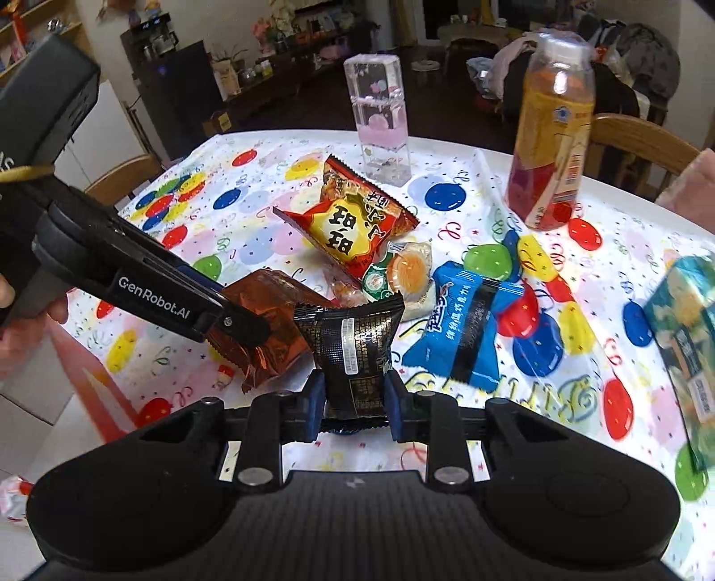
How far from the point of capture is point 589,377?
179mm

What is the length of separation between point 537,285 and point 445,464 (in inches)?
8.68

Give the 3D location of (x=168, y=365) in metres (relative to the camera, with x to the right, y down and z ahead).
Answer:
(-0.167, 0.061, 0.265)

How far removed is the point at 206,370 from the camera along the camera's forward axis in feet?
0.84

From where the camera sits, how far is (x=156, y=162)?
63.0 cm

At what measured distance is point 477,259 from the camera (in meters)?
0.28

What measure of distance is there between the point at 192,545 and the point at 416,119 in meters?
2.36

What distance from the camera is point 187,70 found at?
1658 millimetres

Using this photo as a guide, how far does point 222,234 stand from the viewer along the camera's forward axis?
1.181ft

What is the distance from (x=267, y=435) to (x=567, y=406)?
200 mm

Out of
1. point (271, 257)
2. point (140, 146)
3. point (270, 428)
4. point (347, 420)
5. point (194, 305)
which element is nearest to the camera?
point (270, 428)

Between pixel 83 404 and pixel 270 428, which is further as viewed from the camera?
pixel 83 404

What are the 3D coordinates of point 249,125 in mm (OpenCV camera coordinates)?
(-845, -1392, 2357)

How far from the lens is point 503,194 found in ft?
1.05

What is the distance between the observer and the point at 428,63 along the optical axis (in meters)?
2.52

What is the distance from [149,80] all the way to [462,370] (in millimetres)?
2520

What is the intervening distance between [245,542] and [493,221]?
1.059ft

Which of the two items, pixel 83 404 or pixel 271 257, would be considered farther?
pixel 271 257

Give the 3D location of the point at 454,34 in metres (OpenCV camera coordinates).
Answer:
(0.952, -2.489, 2.318)

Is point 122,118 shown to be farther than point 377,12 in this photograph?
No

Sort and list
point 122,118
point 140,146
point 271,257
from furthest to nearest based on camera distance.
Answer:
point 140,146
point 122,118
point 271,257

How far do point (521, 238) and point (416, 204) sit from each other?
0.12 metres

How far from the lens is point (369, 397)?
14.1 cm
